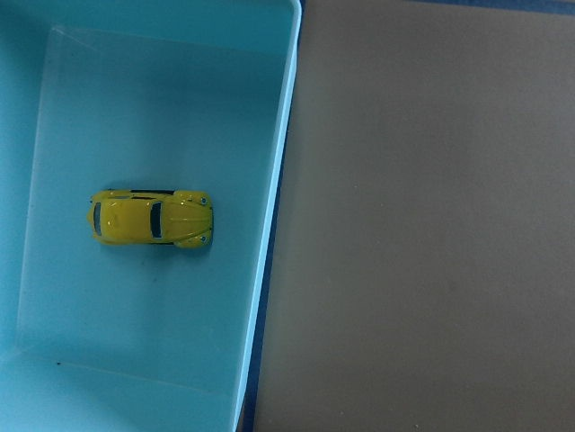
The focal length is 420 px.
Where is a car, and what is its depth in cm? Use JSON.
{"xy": [124, 216], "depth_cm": 33.3}
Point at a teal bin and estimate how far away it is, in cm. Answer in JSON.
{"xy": [154, 94], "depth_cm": 36.3}
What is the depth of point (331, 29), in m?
0.348
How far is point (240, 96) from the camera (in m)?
0.357
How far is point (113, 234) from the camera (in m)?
0.336
